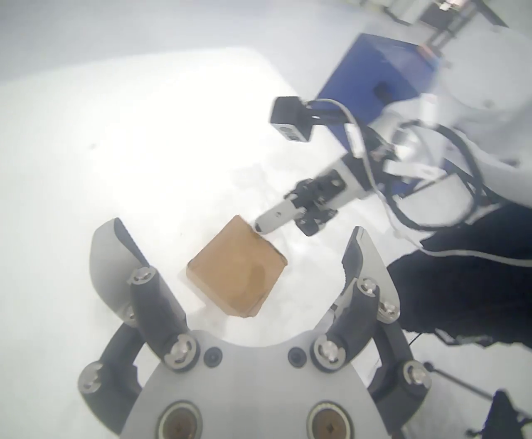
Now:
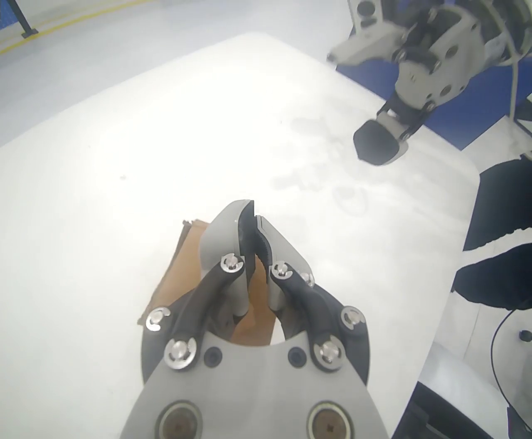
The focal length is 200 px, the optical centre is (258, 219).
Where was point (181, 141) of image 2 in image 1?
[154, 128]
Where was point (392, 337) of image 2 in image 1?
[280, 320]
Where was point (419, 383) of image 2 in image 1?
hidden
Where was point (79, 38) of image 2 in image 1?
out of view
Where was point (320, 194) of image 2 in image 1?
[259, 202]
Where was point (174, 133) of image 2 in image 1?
[150, 119]
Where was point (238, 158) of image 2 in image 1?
[200, 156]
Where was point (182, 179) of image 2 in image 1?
[146, 161]
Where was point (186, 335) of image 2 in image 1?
on the gripper
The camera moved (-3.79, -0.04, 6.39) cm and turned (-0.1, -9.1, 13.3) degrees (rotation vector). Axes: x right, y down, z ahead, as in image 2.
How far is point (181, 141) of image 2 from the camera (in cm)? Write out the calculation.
Same point in image 1: (154, 128)
Lens distortion: small
Without the rotation = (154, 128) rotated by (0.1, 9.1, -13.3) degrees = (175, 155)
Shift in y = 155 − 141 = 14 px
Pixels from centre = 155 − 219 = -64 px
Depth = (focal length × move down − pixels from centre × move ahead) / shift = (200 × (-0.04) − (-64) × 6.39) / 14 = (-8 − (-408.96)) / 14 = 400.96 / 14 = 28.6 cm
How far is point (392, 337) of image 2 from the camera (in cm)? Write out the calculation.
Same point in image 1: (280, 320)
Lens distortion: too large to triangulate
Depth by eye ≈ 21.0 cm
